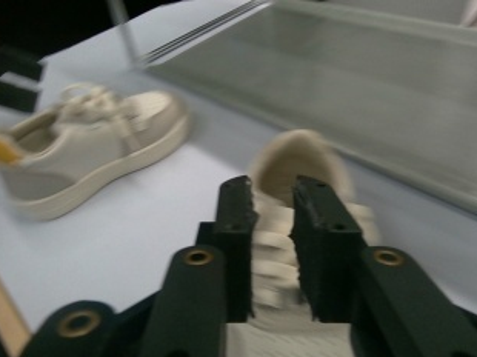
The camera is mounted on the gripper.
Q1. With the gripper opened to 46 mm, will the shoe near [102, 134] fit between the fingers? Answer in JSON.
A1. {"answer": false}

Q2. Compute the real length of the shoe near [102, 134]. Give it in millimeters. Answer in JSON.
A2. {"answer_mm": 148}

Q3. How far away does the shoe near [102, 134] sit from the point where this was shot (millimeters)? Answer in JSON.
A3. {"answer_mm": 263}

